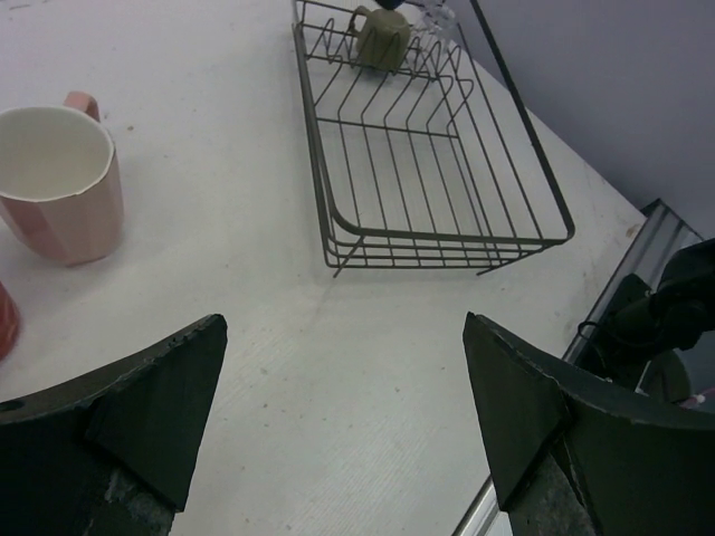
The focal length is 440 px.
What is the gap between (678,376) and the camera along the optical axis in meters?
0.533

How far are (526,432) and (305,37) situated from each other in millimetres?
625

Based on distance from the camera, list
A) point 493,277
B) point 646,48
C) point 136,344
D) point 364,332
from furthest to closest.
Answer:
1. point 646,48
2. point 493,277
3. point 364,332
4. point 136,344

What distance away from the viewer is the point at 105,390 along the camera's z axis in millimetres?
81

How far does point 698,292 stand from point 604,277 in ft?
0.571

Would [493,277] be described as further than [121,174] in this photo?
Yes

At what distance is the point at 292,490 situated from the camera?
1.124 feet

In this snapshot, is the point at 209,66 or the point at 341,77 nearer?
the point at 209,66

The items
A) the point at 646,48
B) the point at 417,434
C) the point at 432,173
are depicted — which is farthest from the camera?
the point at 646,48

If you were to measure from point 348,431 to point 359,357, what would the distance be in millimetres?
68

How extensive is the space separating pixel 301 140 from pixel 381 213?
0.129 meters

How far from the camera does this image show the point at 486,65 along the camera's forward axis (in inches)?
29.37

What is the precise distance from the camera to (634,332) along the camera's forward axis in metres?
0.483

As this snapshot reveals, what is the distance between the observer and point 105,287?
0.364 metres

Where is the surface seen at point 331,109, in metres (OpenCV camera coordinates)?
(-0.042, -0.203, 0.547)

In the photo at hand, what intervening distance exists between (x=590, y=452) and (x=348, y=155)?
0.481 meters

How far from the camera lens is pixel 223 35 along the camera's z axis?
1.796 ft

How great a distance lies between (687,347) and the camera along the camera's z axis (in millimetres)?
435

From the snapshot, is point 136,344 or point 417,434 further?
point 417,434

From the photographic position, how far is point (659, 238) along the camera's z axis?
2.168 ft

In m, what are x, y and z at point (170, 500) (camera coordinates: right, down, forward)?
(-0.049, 0.057, 0.108)

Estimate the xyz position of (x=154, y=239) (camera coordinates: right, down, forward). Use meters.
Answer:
(-0.192, -0.029, 0.397)

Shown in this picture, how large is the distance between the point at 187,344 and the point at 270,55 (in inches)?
21.24
